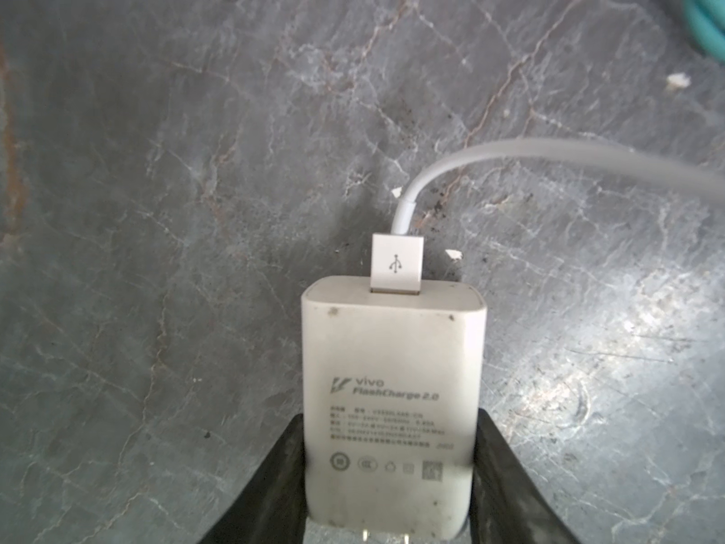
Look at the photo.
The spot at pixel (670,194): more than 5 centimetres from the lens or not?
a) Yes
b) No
a)
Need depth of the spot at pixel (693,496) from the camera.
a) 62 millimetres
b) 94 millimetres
b)
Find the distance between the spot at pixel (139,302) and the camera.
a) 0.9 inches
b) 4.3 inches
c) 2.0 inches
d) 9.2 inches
b)
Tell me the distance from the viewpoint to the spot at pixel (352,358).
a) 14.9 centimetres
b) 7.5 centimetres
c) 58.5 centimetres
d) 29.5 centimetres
b)
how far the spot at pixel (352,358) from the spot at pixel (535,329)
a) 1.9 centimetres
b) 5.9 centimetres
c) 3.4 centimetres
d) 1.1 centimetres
b)
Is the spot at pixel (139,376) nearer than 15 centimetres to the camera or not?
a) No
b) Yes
b)
